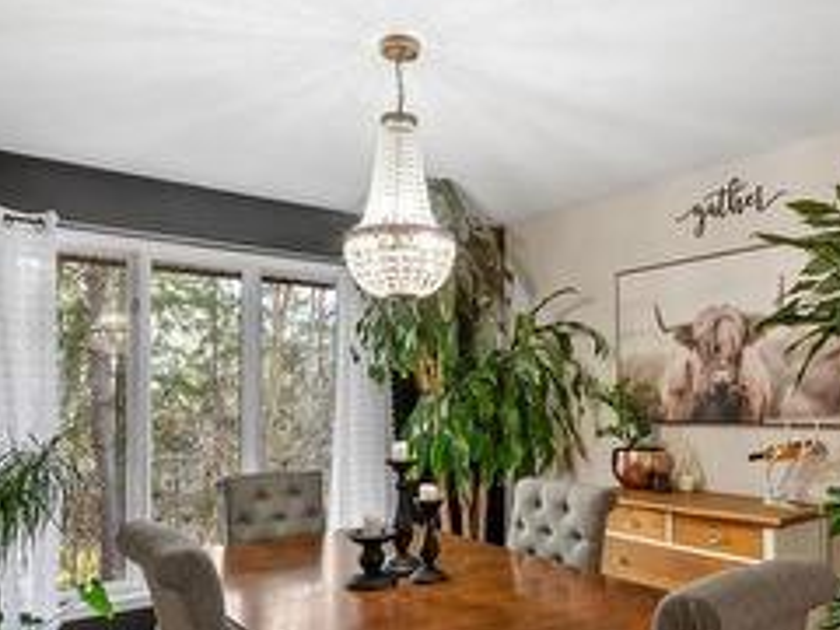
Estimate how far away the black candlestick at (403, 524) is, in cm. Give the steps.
Edges: (403, 456), (405, 577)
Real span ≈ 39.2 cm
Span in pixels = sqrt((405 - 403)^2 + (577 - 456)^2) = 121 px
Focal length ≈ 730 px
Depth = focal length * real span / span in pixels = 730 * 39.2 / 121 = 236.5 cm
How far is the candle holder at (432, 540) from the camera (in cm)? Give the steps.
Edges: (424, 499), (431, 584)
Real span ≈ 26.1 cm
Span in pixels = sqrt((431 - 424)^2 + (584 - 499)^2) = 85 px
Depth = focal length * real span / span in pixels = 730 * 26.1 / 85 = 224.2 cm
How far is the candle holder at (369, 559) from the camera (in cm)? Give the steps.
Edges: (364, 528), (364, 591)
Real span ≈ 18.8 cm
Span in pixels = 591 - 528 = 63 px
Depth = focal length * real span / span in pixels = 730 * 18.8 / 63 = 217.8 cm
